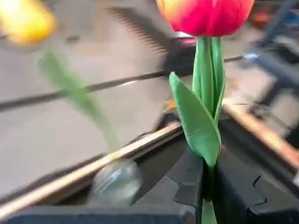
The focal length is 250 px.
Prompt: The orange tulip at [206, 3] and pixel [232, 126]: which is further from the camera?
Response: Pixel [232, 126].

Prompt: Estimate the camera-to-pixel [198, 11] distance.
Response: Approximately 0.08 m.

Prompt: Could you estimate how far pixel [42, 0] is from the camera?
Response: Approximately 2.92 m.

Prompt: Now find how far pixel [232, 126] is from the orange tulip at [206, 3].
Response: Approximately 0.65 m.

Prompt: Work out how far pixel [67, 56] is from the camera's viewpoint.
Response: Approximately 2.27 m.

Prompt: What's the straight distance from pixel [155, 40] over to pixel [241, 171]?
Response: Approximately 3.24 m.

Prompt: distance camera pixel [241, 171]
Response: Approximately 0.07 m.

